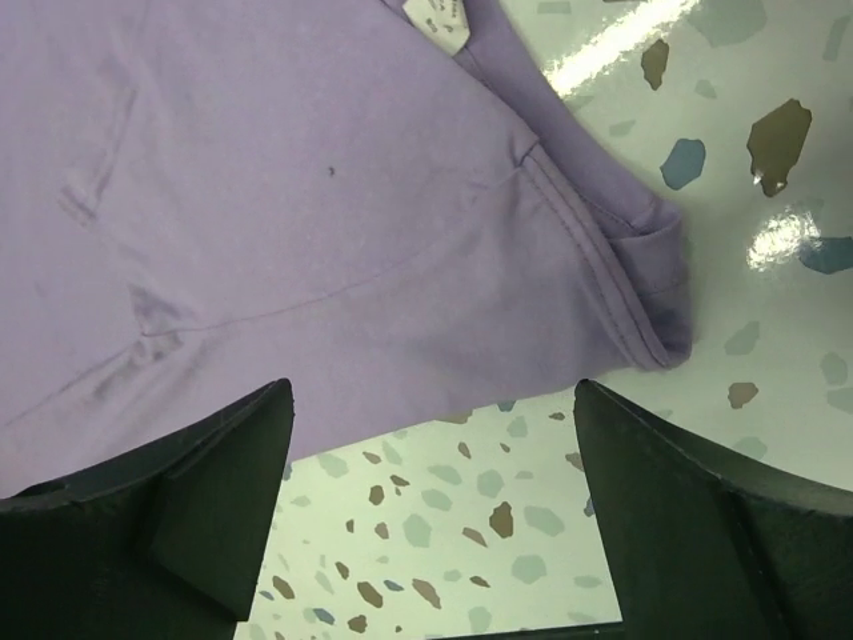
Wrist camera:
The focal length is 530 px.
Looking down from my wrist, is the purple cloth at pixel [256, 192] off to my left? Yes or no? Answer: Yes.
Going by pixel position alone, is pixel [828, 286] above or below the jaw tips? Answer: In the picture, pixel [828, 286] is above the jaw tips.
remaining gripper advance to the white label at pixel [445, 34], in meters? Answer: Approximately 0.112 m.
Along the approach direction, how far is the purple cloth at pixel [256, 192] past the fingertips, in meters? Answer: 0.116 m or so.
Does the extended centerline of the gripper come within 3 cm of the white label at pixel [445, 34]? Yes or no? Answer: No.
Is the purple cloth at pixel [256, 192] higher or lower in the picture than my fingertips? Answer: The purple cloth at pixel [256, 192] is higher in the picture.
